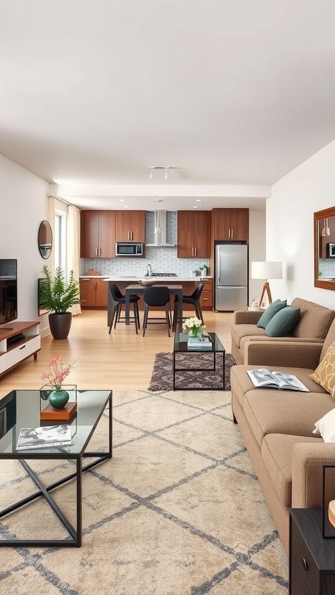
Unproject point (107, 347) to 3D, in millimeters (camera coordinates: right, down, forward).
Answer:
(-853, 713, 6363)

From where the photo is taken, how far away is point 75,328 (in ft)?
27.0

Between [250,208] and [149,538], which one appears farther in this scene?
[250,208]

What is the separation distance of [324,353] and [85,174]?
4.71 m

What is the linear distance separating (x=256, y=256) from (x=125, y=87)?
7411 millimetres

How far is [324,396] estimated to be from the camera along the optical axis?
2604 millimetres

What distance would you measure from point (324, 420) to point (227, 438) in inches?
49.8

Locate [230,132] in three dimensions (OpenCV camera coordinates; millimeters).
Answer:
(624, -1629, 4438)

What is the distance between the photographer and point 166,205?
978 cm

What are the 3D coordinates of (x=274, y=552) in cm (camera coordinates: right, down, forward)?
(45, 106, 187)

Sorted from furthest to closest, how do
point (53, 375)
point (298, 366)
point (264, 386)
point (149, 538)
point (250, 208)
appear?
1. point (250, 208)
2. point (53, 375)
3. point (298, 366)
4. point (264, 386)
5. point (149, 538)

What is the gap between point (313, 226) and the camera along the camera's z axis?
17.2 ft

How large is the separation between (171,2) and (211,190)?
5487mm

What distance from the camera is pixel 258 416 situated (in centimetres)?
230

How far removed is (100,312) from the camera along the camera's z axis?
1047 centimetres

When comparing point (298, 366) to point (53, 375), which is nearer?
point (298, 366)

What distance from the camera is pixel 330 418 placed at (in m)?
1.89

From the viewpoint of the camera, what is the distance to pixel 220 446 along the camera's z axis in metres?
2.95

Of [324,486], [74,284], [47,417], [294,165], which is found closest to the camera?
[324,486]

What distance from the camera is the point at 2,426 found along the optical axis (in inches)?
88.5

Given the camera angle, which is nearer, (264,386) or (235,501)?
(235,501)

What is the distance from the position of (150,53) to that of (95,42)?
35cm

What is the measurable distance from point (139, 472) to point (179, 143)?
139 inches
